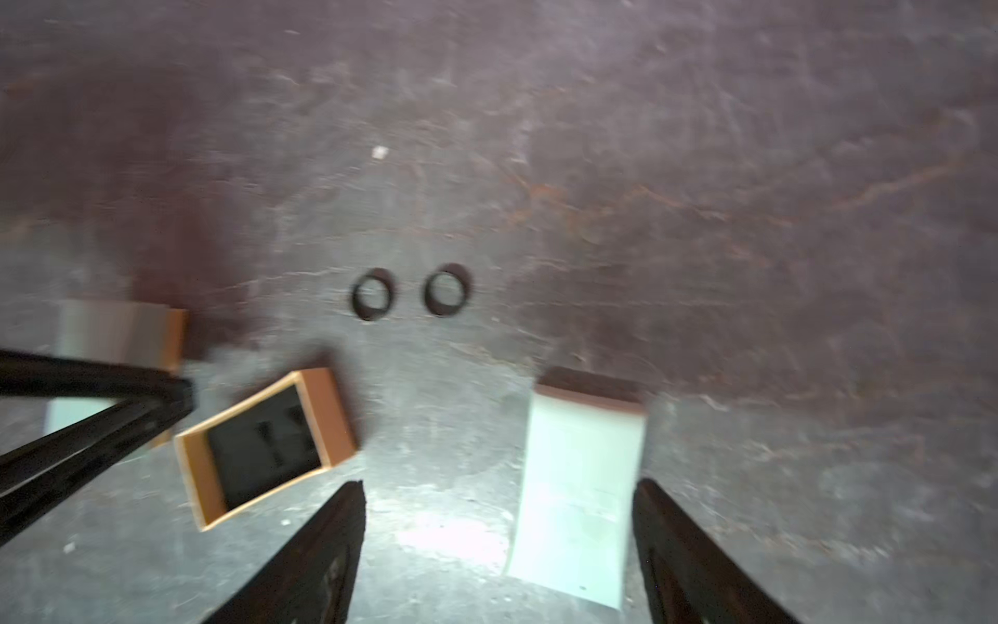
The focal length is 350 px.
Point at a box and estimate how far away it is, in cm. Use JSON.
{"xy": [278, 438], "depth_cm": 18.5}
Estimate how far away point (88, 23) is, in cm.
24.8
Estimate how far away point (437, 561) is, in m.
0.18
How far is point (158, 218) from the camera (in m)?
0.23
